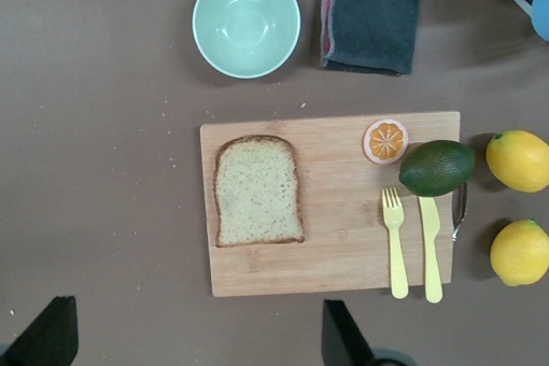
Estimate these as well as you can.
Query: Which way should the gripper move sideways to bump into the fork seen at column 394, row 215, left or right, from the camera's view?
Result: right
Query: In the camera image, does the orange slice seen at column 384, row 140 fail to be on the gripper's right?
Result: no
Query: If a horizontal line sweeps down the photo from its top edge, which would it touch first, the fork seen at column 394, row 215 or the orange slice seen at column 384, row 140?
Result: the orange slice
